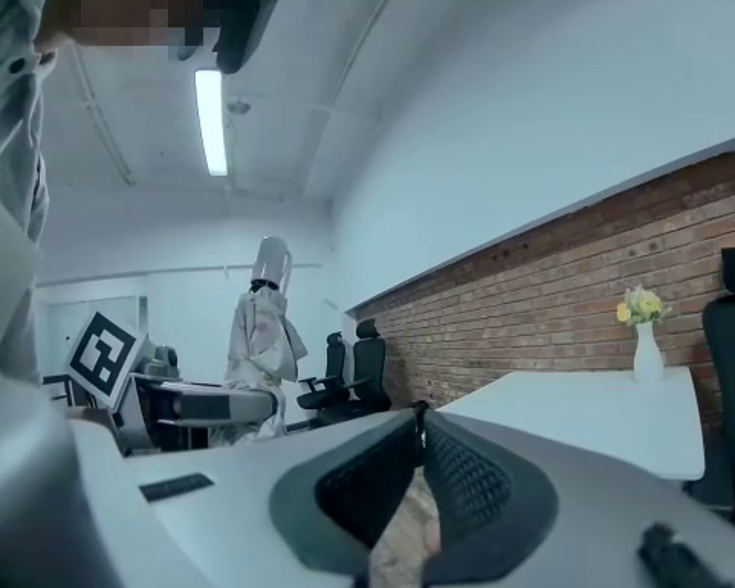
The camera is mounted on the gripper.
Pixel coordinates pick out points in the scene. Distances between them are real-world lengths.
How far is the point at (454,292) away from the point at (480,122)? 1.02 meters
Give me the range from the camera to the point at (454,292). 1.43 meters
how far the point at (440,355) from the point at (280,180) 3.07 meters
